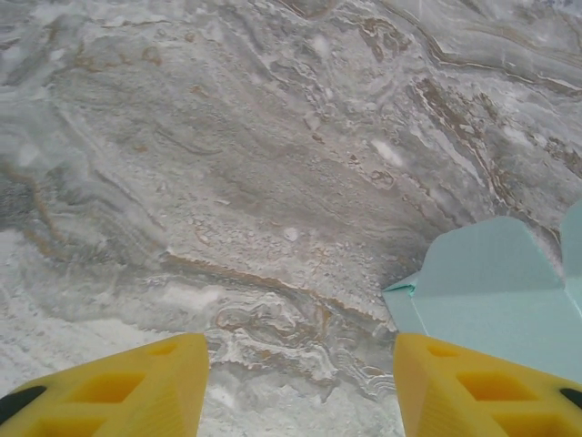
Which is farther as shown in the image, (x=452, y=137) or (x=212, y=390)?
(x=452, y=137)

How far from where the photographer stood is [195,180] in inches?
9.89

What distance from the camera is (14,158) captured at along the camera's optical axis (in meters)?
0.221

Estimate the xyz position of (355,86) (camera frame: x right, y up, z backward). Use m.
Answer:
(0.052, 0.116, -0.313)

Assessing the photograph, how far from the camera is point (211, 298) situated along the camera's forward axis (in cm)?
23.6

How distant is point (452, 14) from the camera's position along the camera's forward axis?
0.375 meters

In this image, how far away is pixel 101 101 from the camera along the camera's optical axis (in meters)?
0.245

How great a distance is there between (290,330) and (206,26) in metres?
0.244

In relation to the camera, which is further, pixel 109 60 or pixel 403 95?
pixel 403 95

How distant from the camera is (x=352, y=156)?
295mm

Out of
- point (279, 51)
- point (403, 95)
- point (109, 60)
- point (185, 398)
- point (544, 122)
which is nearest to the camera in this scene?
point (185, 398)

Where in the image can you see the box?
(509, 291)

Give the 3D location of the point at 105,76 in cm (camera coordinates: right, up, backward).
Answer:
(-13.4, 10.0, -25.0)

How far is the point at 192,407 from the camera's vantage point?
0.082 metres

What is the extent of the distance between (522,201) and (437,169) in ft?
0.317

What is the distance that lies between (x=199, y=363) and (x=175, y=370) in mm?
16

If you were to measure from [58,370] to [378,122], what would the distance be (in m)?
0.291

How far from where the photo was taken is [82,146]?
9.23 inches
